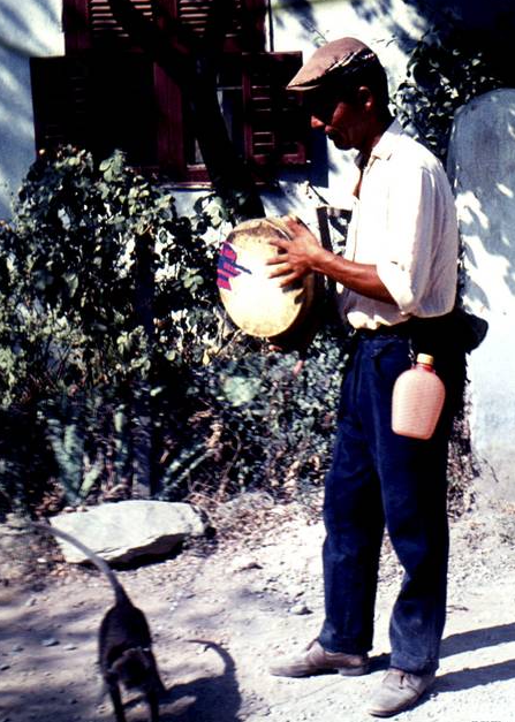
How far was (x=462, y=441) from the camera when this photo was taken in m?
5.92

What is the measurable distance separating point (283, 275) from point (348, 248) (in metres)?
0.23

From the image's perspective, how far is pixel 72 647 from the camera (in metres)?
4.44

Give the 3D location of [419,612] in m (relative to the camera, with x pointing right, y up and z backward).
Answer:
(0.52, -0.81, -3.80)

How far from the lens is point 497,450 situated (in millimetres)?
5826

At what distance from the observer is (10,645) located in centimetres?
447

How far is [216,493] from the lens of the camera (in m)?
5.91

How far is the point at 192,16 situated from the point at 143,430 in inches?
136

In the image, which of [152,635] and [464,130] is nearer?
[152,635]

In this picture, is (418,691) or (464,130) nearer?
(418,691)

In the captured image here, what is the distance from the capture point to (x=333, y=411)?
611 centimetres

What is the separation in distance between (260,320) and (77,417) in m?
1.99

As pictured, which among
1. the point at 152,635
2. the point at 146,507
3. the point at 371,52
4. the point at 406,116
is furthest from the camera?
the point at 406,116

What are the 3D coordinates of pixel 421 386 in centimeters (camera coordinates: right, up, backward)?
(50, -8, -359)

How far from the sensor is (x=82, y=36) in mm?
8062

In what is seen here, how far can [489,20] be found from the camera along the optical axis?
6.81 metres

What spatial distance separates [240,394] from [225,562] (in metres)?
0.98

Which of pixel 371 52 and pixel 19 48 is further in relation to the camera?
pixel 19 48

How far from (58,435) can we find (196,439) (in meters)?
0.69

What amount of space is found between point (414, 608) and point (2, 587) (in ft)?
6.56

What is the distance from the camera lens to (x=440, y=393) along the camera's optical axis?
11.9 ft

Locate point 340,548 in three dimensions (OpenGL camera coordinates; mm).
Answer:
(278, -630, -3975)

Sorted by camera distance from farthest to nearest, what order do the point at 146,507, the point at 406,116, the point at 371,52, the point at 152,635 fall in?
1. the point at 406,116
2. the point at 146,507
3. the point at 152,635
4. the point at 371,52
